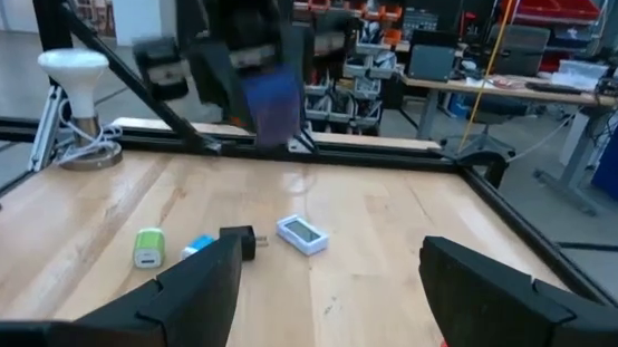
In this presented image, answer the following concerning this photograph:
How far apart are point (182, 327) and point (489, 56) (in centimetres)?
306.8

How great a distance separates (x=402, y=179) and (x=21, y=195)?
58.8cm

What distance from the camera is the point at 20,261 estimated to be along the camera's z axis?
0.360m

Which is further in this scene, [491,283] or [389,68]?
[389,68]

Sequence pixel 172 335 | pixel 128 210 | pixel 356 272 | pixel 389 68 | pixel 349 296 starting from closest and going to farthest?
pixel 172 335 < pixel 349 296 < pixel 356 272 < pixel 128 210 < pixel 389 68

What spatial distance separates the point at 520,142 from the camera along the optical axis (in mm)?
3512

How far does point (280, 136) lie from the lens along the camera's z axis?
0.886 feet

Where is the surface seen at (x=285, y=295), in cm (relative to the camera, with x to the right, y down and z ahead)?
(-2.5, 12.4, 36.3)

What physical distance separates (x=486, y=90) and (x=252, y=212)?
2051mm

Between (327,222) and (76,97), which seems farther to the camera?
(76,97)

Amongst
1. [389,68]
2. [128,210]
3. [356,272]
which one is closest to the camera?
[356,272]

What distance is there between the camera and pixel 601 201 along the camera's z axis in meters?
2.710

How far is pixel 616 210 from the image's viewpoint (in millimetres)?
2597

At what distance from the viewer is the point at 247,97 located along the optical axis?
25.3cm

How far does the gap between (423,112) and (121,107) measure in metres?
2.557

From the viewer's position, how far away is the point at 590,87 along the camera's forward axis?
7.811ft

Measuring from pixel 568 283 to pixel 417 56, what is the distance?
1.892m

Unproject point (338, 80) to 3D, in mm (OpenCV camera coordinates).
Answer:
(179, -567, 2249)

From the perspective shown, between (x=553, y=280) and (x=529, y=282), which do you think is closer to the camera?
(x=529, y=282)

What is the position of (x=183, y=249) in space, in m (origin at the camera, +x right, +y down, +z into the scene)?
(-0.146, 0.088, 0.410)

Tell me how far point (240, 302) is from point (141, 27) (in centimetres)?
541.3

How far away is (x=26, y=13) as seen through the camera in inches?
169.57

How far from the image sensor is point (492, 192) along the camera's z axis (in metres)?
0.609
